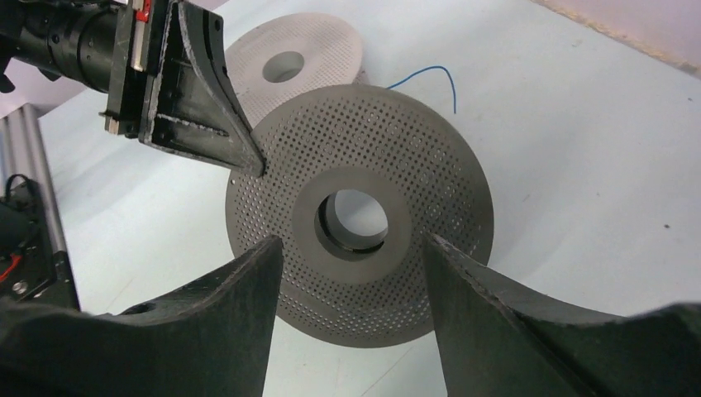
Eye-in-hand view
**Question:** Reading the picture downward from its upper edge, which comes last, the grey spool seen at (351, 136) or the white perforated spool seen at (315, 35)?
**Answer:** the grey spool

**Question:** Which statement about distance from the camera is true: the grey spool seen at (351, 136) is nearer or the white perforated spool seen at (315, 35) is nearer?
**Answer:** the grey spool is nearer

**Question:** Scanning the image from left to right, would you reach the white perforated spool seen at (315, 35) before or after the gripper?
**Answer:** before

